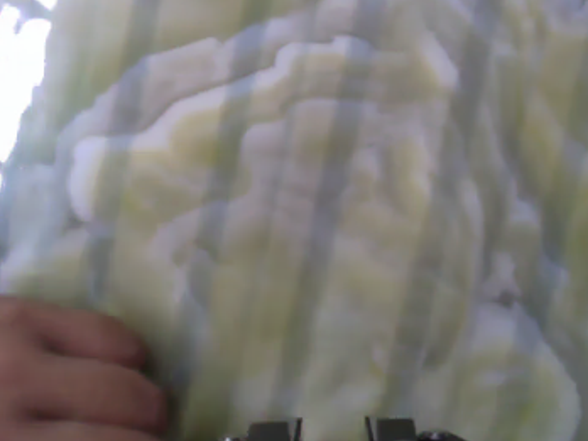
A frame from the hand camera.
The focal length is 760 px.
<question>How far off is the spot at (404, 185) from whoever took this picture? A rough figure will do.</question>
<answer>27 cm</answer>
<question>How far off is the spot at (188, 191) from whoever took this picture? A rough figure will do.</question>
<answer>28 cm</answer>
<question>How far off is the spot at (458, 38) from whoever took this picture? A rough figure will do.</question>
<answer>26 cm</answer>
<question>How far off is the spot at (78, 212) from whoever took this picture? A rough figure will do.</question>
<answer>29 cm</answer>
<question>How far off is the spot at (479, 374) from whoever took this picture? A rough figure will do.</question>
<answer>27 cm</answer>
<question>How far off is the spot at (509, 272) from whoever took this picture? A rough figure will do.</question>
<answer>26 cm</answer>
